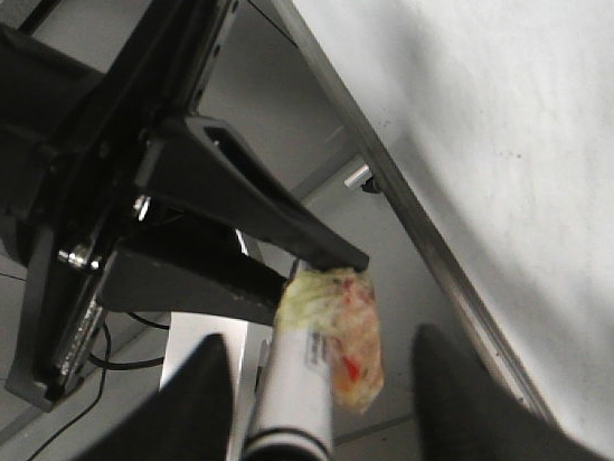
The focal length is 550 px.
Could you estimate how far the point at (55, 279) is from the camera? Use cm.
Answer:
Roughly 17.3 cm
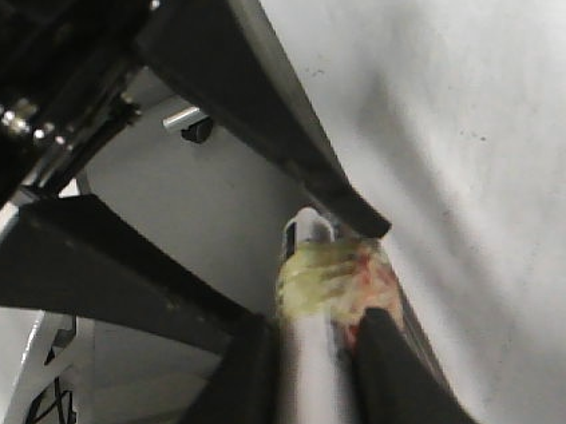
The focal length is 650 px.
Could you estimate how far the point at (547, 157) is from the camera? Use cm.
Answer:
Roughly 20.9 cm
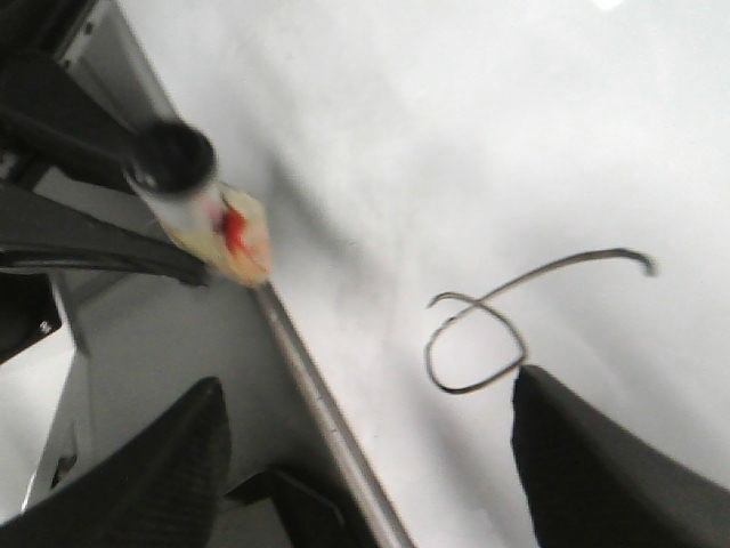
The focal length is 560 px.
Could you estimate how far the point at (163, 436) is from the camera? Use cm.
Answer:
Roughly 8.7 cm
